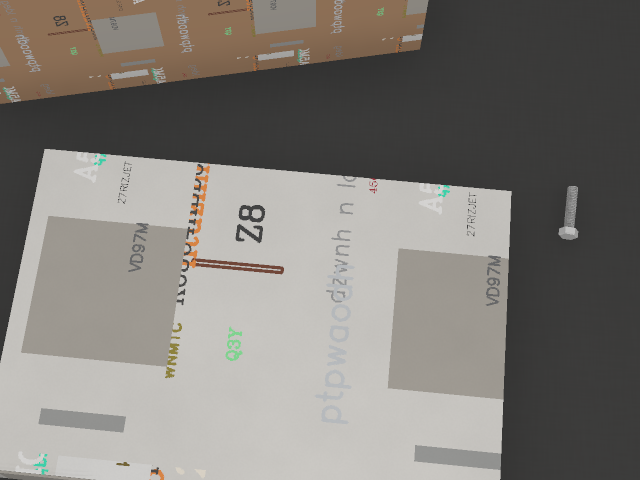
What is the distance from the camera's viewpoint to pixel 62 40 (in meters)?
0.482

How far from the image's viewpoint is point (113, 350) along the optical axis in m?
0.465

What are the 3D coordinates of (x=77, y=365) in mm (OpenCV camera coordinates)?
(-105, 54, 463)

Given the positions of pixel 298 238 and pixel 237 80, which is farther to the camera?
pixel 237 80

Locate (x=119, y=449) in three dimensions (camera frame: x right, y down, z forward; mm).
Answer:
(-85, 88, 450)

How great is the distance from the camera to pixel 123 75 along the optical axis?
0.519 m

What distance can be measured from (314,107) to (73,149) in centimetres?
11.9

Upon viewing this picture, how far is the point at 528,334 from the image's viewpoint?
487 mm

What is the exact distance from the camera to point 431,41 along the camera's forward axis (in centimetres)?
54.0

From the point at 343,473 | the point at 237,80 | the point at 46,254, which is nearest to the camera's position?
the point at 343,473

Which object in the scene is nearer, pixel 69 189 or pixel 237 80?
pixel 69 189

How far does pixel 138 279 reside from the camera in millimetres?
477

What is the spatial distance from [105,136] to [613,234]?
248 millimetres

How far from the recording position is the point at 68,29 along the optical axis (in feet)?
1.558

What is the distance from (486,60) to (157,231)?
7.36 inches

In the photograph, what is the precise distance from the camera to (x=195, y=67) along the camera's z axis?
52.2 centimetres

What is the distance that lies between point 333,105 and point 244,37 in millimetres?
57
